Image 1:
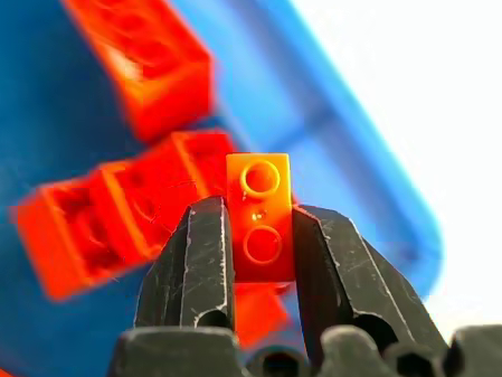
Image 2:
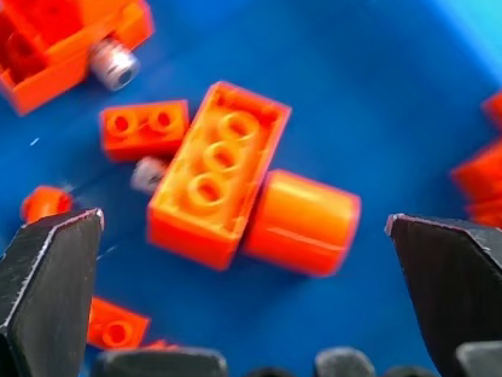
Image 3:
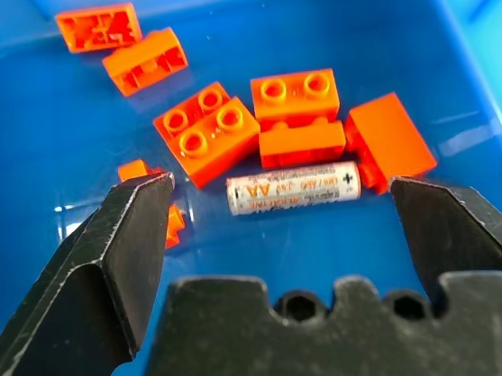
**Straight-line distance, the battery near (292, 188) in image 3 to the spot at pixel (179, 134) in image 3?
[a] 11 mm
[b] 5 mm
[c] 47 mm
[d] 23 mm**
c

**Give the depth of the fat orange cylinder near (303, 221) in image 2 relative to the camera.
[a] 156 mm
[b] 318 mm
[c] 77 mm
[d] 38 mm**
a

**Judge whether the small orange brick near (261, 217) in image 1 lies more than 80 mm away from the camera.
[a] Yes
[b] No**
a

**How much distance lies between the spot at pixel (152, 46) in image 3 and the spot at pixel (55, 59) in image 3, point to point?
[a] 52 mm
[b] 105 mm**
a

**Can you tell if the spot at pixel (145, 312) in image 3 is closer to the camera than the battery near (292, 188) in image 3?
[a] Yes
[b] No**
a

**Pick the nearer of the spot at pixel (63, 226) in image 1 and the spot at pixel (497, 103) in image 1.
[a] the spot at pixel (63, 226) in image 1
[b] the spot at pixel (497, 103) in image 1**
a

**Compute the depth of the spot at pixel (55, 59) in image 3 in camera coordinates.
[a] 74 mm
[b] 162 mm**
b

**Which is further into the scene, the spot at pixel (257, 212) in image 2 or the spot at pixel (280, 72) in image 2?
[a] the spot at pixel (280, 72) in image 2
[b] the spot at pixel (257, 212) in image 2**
a

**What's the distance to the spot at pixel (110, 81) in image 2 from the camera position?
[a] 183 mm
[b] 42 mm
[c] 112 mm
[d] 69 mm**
a

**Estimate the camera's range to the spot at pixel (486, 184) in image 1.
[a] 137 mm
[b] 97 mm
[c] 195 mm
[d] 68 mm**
c

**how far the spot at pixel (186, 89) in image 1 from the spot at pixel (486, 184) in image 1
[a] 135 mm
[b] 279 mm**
a

